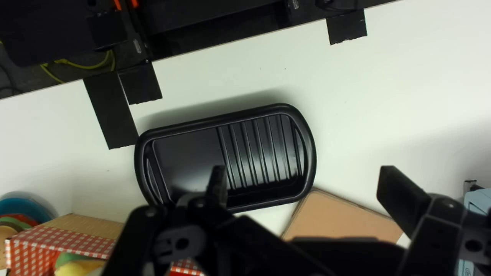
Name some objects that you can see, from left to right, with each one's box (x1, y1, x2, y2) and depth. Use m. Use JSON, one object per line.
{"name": "blue bowl", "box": [0, 198, 53, 223], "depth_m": 0.435}
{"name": "red checkered box", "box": [5, 214, 124, 276], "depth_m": 0.394}
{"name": "black rectangular tray", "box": [135, 104, 316, 212], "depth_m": 0.421}
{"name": "brown cutting board", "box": [282, 189, 402, 243], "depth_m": 0.443}

